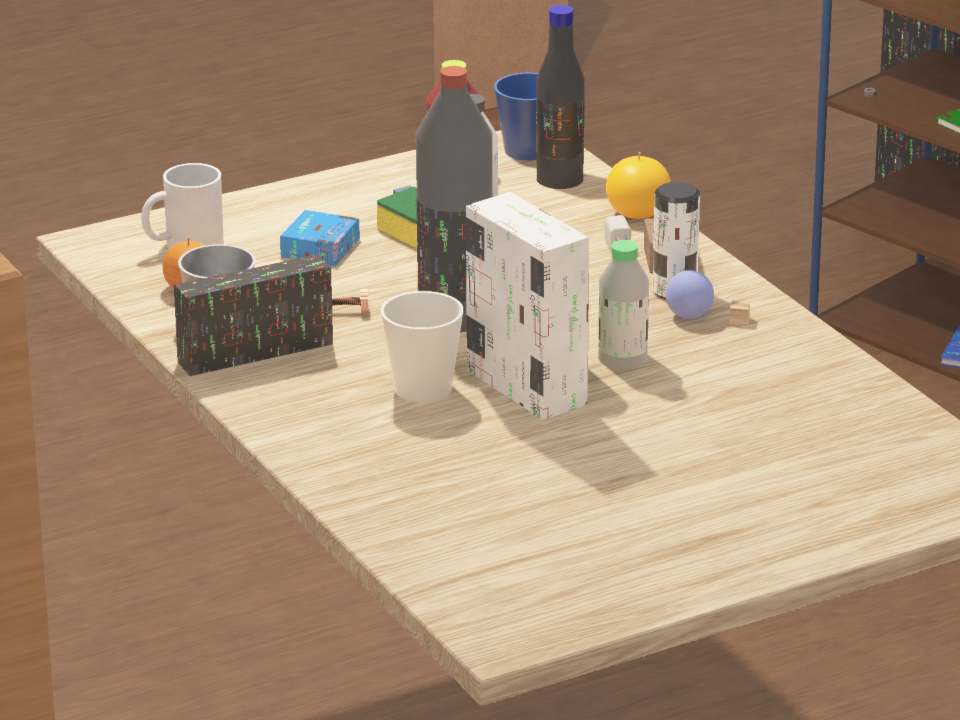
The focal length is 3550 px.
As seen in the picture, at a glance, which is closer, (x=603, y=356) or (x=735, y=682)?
(x=603, y=356)

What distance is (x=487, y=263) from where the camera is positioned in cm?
394.4

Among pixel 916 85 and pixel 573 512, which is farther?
pixel 916 85

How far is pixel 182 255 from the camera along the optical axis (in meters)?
4.131

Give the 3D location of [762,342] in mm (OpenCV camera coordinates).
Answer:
(326, -20, 4105)

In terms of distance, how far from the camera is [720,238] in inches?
237.28

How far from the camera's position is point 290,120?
254.50 inches

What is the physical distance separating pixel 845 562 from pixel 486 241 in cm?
56.7

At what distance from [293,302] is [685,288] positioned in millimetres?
457

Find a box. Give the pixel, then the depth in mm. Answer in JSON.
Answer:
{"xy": [320, 236], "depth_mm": 4289}

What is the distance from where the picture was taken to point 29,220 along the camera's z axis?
6.099 metres

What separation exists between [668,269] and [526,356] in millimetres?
315

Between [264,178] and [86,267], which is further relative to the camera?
[264,178]

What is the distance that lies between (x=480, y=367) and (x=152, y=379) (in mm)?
1653

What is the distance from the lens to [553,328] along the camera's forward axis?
3.896 metres

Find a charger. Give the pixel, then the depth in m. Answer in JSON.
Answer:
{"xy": [616, 229], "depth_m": 4.294}

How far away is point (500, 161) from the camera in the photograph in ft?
14.916

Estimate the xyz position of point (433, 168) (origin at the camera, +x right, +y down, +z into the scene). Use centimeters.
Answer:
(-5.3, -21.8, 403.8)

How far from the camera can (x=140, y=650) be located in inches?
192.68
